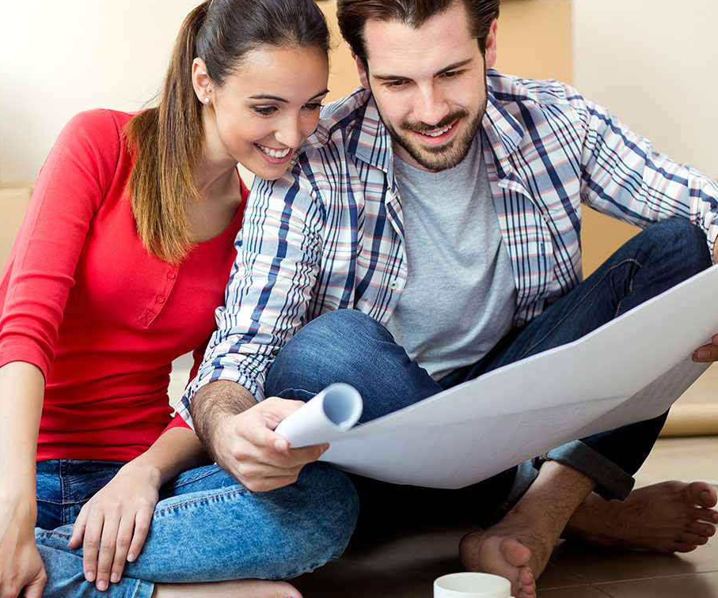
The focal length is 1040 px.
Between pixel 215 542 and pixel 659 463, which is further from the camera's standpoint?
pixel 659 463

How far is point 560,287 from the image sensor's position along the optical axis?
1298 millimetres

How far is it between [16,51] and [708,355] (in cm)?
256

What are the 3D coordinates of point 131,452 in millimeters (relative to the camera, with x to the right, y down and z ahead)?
(-264, 179, 1211)

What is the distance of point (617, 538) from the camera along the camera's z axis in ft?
4.20

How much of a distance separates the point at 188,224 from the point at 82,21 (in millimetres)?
2112

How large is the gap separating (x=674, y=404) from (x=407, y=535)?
32.7 inches

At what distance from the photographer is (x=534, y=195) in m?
1.27

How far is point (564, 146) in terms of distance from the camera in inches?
50.4

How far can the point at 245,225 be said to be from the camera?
1.18m

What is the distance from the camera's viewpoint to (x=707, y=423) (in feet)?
6.30

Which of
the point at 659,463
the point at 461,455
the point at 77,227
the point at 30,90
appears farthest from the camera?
the point at 30,90

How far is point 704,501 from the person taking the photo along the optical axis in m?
1.25

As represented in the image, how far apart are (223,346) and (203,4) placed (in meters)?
0.41

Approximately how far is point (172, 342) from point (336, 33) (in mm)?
1352

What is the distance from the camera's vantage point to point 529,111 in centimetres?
129

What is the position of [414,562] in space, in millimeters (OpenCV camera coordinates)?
(68, 326, 1278)

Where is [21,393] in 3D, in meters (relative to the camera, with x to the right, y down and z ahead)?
(-0.33, 0.09, 1.01)

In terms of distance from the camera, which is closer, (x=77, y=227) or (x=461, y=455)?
(x=461, y=455)

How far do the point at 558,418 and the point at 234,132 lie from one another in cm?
48

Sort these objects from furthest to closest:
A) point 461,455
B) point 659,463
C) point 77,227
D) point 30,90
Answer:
point 30,90 → point 659,463 → point 77,227 → point 461,455

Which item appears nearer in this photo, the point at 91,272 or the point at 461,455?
the point at 461,455

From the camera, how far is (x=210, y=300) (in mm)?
1216
